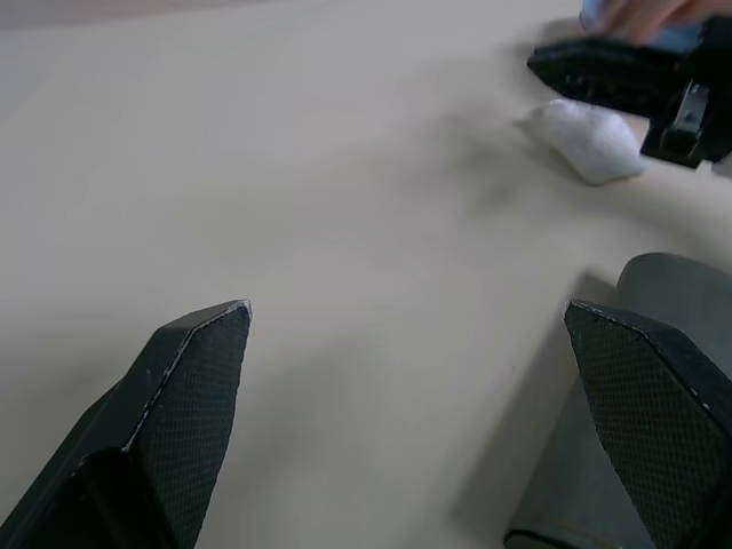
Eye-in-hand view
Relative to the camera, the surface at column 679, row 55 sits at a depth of 0.210m.
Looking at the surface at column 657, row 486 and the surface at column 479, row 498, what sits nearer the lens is the surface at column 657, row 486.
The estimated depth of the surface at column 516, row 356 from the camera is 0.206m.
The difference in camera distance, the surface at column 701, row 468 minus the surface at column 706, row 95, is -0.146m.
